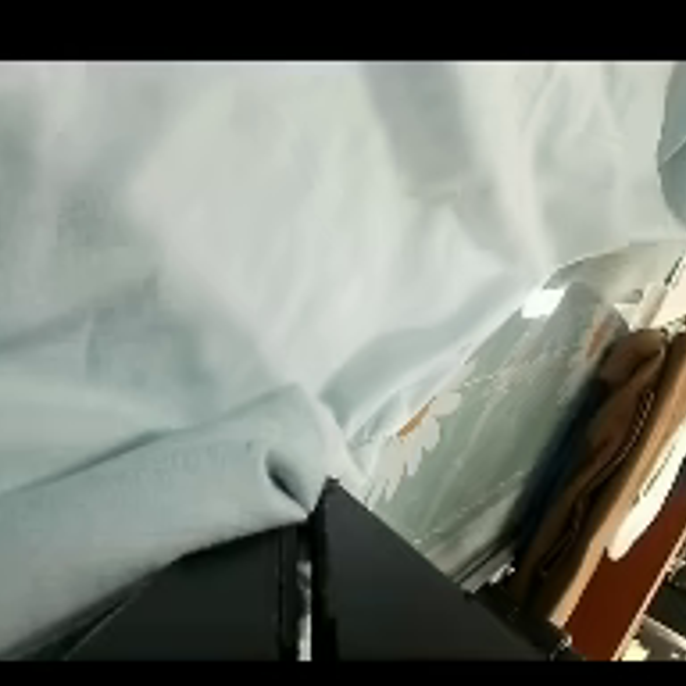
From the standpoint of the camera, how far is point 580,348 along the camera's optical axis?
59.3cm

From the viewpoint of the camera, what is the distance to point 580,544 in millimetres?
677

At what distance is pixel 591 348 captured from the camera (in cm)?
61.9

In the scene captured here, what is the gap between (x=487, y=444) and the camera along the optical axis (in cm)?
51.5

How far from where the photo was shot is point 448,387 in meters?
0.41

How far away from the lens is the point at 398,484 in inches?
16.45

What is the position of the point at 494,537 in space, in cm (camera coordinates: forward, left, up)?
(65.3, -11.6, -14.8)

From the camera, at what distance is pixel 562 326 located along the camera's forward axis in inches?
20.84

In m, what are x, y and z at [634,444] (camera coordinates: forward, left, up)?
(0.661, -0.223, -0.078)

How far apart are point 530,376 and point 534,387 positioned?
0.02 m

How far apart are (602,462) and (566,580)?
0.10 metres

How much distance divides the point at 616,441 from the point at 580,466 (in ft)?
0.12

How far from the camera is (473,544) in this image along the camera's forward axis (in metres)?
0.61

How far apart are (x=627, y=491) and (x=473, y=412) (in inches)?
10.57

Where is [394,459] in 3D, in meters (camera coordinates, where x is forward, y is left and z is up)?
(0.398, -0.024, -0.054)

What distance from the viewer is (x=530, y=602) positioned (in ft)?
2.28

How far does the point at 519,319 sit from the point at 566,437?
0.878 feet
